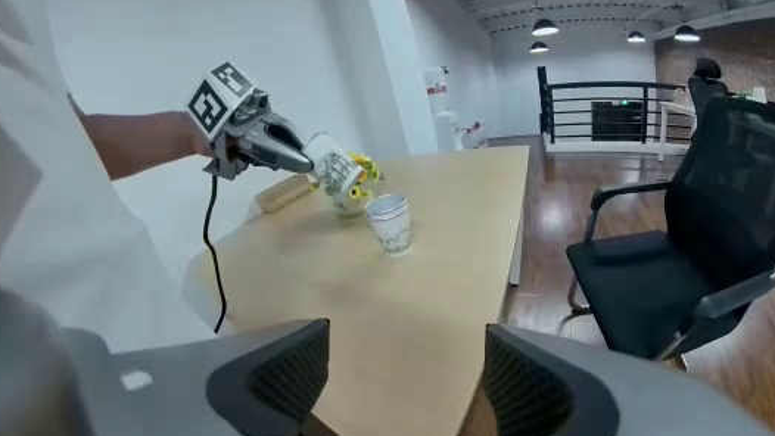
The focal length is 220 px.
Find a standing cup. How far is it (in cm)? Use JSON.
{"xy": [391, 221], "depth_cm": 37.0}
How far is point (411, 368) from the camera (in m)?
0.22
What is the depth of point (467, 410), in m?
0.17
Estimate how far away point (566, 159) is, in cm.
251.0
